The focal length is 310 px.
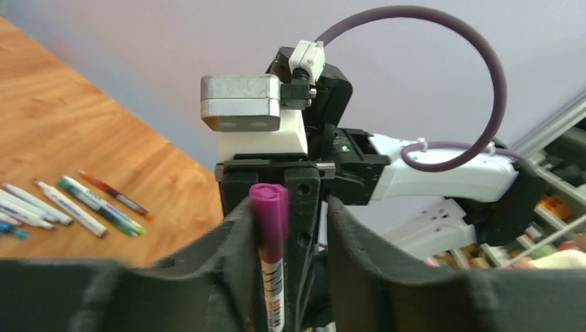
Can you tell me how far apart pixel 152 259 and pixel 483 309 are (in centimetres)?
47.2

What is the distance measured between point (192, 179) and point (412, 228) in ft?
1.379

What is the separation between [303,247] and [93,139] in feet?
1.547

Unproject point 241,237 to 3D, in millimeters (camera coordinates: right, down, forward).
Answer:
(-16, 22, 96)

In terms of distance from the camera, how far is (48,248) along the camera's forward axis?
13.84 inches

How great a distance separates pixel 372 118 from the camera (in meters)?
0.675

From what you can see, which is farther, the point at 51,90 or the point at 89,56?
the point at 89,56

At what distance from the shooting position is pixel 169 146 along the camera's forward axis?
2.139 feet

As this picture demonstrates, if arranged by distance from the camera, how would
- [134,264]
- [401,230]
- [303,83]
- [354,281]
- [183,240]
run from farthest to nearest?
1. [183,240]
2. [401,230]
3. [134,264]
4. [303,83]
5. [354,281]

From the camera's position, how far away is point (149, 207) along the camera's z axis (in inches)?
19.50

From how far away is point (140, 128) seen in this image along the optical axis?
626 millimetres

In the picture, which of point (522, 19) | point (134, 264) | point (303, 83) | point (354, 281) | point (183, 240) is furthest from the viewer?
point (522, 19)

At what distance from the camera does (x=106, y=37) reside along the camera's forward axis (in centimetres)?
63.8

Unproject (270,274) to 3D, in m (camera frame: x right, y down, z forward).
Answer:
(-0.010, 0.051, 0.147)

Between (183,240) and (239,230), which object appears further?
(183,240)

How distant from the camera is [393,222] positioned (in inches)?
31.21

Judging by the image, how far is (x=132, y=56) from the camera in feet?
2.133

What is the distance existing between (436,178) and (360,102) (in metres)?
0.351

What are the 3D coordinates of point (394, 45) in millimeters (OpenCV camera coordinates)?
(201, -240, 616)

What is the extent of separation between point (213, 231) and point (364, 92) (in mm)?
607

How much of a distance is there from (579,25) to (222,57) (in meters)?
0.689

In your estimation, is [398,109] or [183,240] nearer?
[183,240]

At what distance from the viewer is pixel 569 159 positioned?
2.654m
